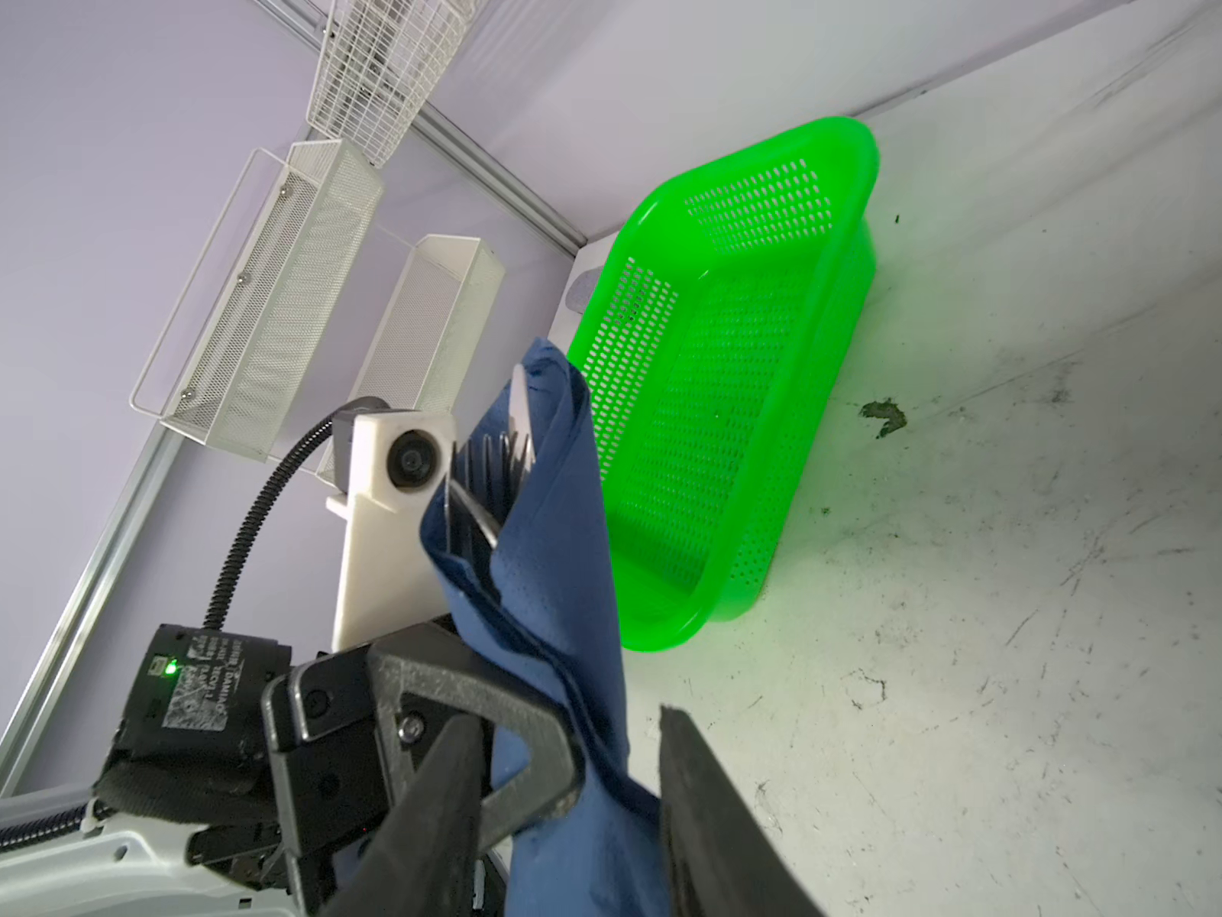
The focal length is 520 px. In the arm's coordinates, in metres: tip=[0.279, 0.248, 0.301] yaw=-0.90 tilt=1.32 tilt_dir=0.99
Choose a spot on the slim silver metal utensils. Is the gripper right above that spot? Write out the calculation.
Slim silver metal utensils: pixel (521, 413)
Going straight down, the gripper lands at: (1029, 833)
Offset right in the picture ≈ -0.006 m
Offset up in the picture ≈ 0.076 m
Picture right, in the arm's axes = (cos(yaw), sin(yaw)) = (cos(-0.90), sin(-0.90)) = (0.622, -0.783)
Picture up, in the arm's axes = (-sin(yaw), cos(yaw)) = (0.783, 0.622)
Move = offset right · picture right + offset up · picture up = -0.006 · (0.622, -0.783) + 0.076 · (0.783, 0.622) = (0.056, 0.052) m
Goal = tip + move = (0.279, 0.248) + (0.056, 0.052) = (0.335, 0.300) m
Distance to move = √(0.056² + 0.052²) = 0.076 m
Lined up (within 0.02 m)? 0.076 ≥ 0.02, so no
